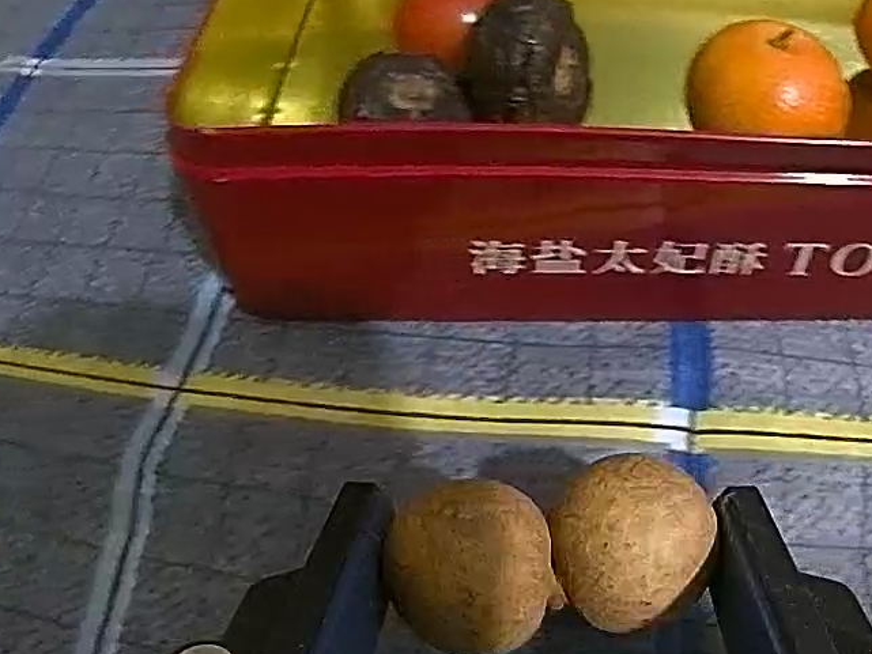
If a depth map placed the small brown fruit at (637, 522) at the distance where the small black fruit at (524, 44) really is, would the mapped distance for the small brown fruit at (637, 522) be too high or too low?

too high

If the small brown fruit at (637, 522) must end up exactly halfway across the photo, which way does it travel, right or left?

left

